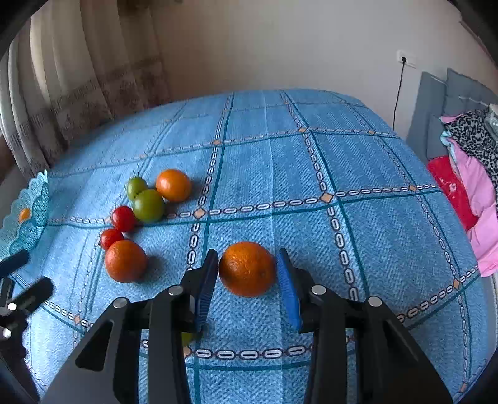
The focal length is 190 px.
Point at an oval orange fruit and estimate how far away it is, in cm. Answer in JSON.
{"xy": [173, 184], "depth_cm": 18.3}
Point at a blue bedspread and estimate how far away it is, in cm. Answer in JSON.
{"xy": [305, 171], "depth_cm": 20.7}
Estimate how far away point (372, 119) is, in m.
0.283
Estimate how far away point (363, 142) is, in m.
0.233
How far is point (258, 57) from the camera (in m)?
0.811
